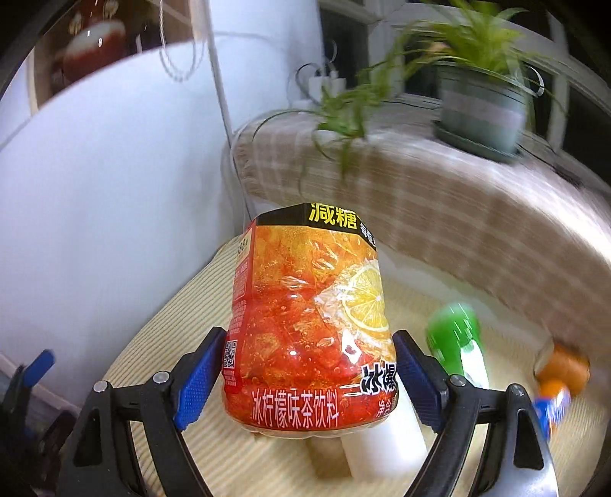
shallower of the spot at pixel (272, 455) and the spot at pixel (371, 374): spot at pixel (371, 374)
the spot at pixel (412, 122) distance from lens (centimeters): 27.7
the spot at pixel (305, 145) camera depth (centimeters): 27.3
